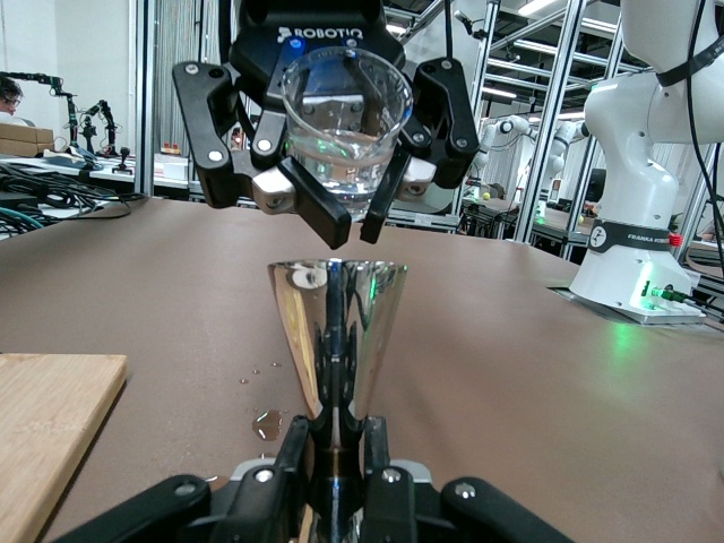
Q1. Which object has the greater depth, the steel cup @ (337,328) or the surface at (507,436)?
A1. surface at (507,436)

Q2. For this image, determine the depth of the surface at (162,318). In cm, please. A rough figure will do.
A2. 46

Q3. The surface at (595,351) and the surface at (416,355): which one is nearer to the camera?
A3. surface at (416,355)

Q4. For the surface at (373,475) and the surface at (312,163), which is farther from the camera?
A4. surface at (312,163)

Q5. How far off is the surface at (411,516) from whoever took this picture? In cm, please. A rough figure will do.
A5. 9

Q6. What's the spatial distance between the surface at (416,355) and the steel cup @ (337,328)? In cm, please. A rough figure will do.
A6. 36

